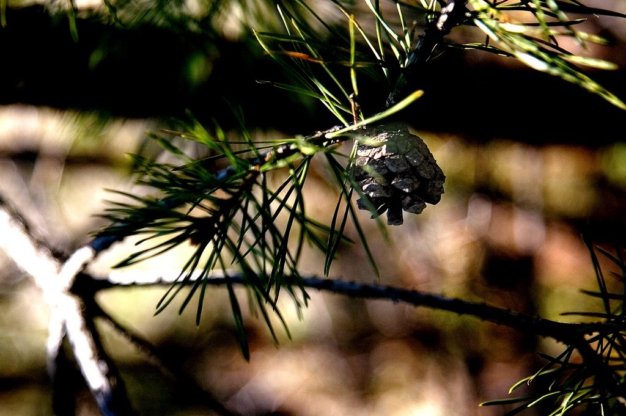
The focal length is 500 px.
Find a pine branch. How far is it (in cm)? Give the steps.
Pixel: (371, 293)
Edge pixels: (94, 278), (593, 327)
Size in the image = sqrt((593 - 94)**2 + (327 - 278)**2) = 501 px
True size ~ 21.0 cm
Distance from the camera = focal length * true size / size in the image = 500 * 21.0 / 501 = 21.0 cm
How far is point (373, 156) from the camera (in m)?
0.149
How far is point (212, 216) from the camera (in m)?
0.162
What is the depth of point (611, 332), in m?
0.177
